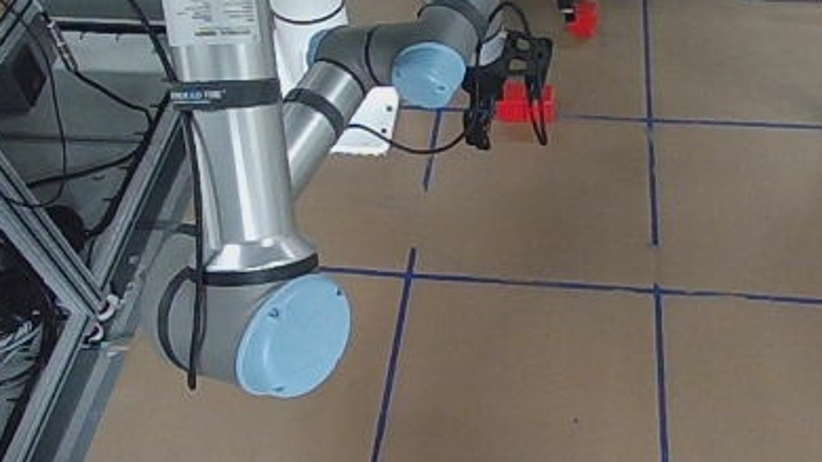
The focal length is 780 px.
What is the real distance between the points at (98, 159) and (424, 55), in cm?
196.2
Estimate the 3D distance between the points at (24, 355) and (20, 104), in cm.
98.4
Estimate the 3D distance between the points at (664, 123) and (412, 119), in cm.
47.5
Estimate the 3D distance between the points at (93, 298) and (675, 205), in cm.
157.2
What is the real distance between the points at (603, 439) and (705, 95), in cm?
75.8
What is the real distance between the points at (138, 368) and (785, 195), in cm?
108.5
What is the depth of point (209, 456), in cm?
107.6
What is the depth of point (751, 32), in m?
1.625
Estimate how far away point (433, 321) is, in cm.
120.3
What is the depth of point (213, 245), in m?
0.682
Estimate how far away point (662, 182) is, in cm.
137.4
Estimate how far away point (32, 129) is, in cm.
248.7
